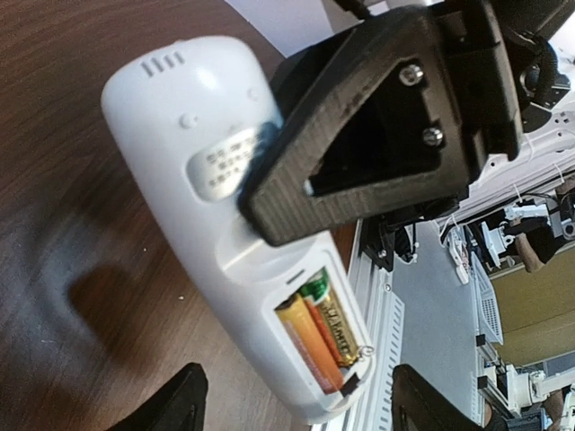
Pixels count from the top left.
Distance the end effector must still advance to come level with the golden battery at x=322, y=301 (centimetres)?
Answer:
roughly 0.8cm
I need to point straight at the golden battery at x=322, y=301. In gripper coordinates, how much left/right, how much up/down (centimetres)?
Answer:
0.7cm to the right and 2.9cm up
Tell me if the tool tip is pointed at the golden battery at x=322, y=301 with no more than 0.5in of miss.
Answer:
no
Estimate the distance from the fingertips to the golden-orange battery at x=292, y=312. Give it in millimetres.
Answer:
roughly 31mm
